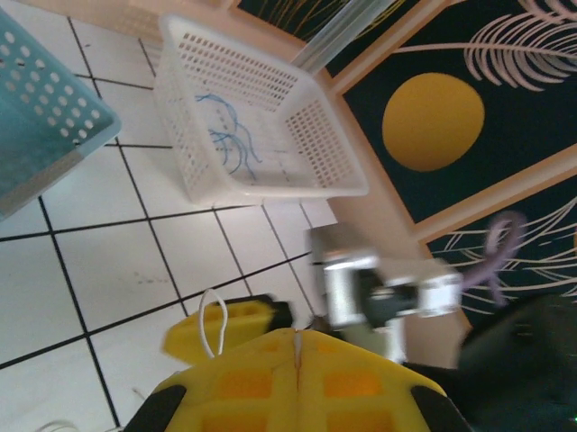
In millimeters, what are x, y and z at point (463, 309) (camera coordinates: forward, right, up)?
(654, 327, -168)

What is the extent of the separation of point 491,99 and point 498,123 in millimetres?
42

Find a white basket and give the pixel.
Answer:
(334,153)

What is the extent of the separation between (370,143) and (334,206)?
0.484 feet

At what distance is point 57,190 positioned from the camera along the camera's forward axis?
13.70 inches

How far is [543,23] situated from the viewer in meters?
0.540

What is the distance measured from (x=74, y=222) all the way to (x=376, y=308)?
31.4 centimetres

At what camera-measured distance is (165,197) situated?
0.437 m

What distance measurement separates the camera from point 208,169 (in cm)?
39.5

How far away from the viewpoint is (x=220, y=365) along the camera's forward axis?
71 mm

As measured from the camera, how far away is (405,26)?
65.8cm

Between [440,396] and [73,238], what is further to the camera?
[73,238]

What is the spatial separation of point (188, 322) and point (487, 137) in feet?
1.954

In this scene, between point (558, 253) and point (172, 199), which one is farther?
point (558, 253)

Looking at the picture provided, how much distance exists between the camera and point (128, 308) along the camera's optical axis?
34.5 cm

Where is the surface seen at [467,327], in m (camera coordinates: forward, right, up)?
(0.649, 0.331, -0.200)

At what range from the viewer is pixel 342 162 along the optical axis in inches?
25.61
